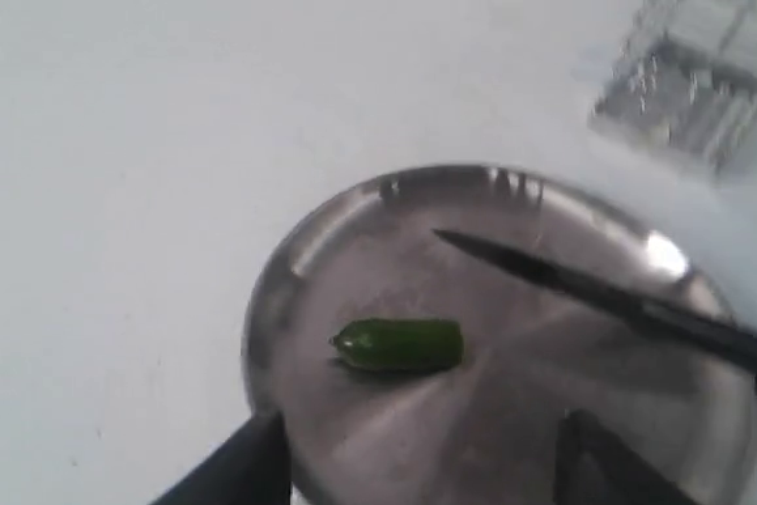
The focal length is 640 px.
For the knife at x=588, y=295, the stationary target, which direction must the vegetable at x=399, y=346 be moved horizontally in the image? Right.
So the gripper opens to 2 inches. Is the vegetable at x=399, y=346 narrow enough for it? Yes.
